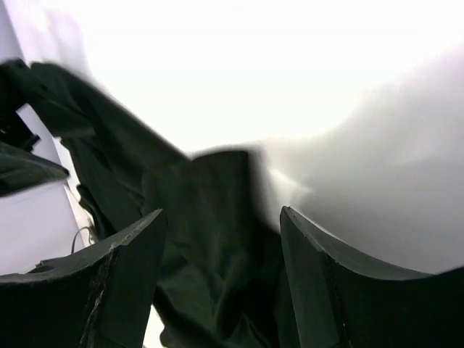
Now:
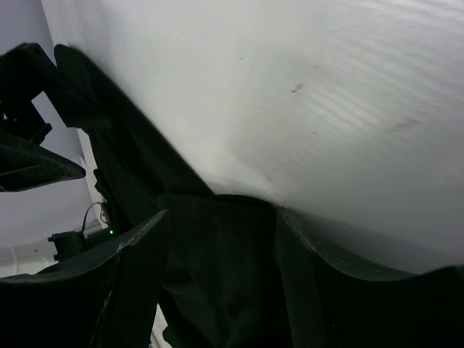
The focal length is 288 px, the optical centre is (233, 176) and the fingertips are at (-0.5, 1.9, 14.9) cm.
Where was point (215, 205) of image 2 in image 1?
[196, 165]
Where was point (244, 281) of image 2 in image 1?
[230, 229]
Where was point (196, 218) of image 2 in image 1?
[180, 184]
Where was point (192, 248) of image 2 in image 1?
[180, 219]
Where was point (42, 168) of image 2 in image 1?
[26, 172]
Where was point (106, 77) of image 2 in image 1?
[87, 85]
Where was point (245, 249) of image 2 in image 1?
[227, 196]
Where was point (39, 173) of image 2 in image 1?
[24, 177]
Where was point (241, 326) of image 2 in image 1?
[230, 277]
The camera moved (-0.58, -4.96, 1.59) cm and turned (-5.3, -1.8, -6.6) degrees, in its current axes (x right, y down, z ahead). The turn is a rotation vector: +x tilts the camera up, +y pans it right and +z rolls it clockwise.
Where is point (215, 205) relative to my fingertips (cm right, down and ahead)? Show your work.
Match in image 1: (196, 165)
Lens distortion: small
With the camera's turn undone = (196, 165) rotated by (5.3, 1.8, 6.6) degrees = (208, 135)
Parallax in y = 135 − 205 = -70 px
Pixels from centre = 135 − 176 = -41 px
Depth = (focal length × move down − pixels from centre × move ahead) ÷ parallax = (288 × (-4.96) − (-41) × 1.59) ÷ (-70) = (-1428.48 − (-65.19)) ÷ (-70) = -1363.29 ÷ (-70) = 19.5 cm
Right of the camera = (x − centre x) × depth ÷ focal length = (215 − 233) × 19.5 ÷ 288 = -1.2 cm
Down from the camera = (y − centre y) × depth ÷ focal length = (205 − 176) × 19.5 ÷ 288 = 2.0 cm
From the fingertips = (right, down, depth) − fingertips = (-1.2, 2.0, 19.5) − (-0.5, 1.9, 14.9) = (-0.7, 0.1, 4.6) cm
Between the fingers? no
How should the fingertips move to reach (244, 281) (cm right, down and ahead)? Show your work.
Match in image 1: (230, 229)
Lens distortion: small
With the camera's turn undone = (230, 229) rotated by (5.3, 1.8, 6.6) degrees = (235, 202)
Parallax in y = 202 − 281 = -79 px
Pixels from centre = 202 − 176 = 26 px
Depth = (focal length × move down − pixels from centre × move ahead) ÷ parallax = (288 × (-4.96) − 26 × 1.59) ÷ (-79) = (-1428.48 − 41.34) ÷ (-79) = -1469.82 ÷ (-79) = 18.6 cm
Right of the camera = (x − centre x) × depth ÷ focal length = (244 − 233) × 18.6 ÷ 288 = 0.7 cm
Down from the camera = (y − centre y) × depth ÷ focal length = (281 − 176) × 18.6 ÷ 288 = 6.8 cm
From the fingertips = (right, down, depth) − fingertips = (0.7, 6.8, 18.6) − (-0.5, 1.9, 14.9) = (1.2, 4.9, 3.7) cm
Between the fingers? no
